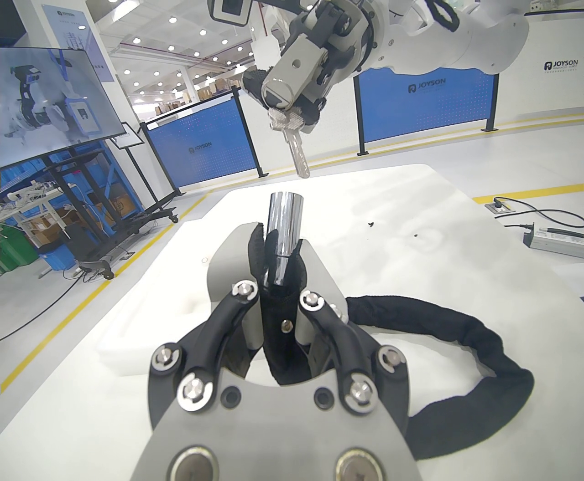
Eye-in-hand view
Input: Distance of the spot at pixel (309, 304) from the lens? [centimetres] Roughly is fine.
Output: 9
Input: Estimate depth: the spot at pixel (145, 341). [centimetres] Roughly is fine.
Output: 22
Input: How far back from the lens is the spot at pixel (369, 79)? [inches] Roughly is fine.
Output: 92
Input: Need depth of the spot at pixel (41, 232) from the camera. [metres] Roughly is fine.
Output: 2.11
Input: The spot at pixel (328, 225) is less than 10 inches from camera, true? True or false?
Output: False.
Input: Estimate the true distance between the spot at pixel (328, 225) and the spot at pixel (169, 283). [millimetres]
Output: 287
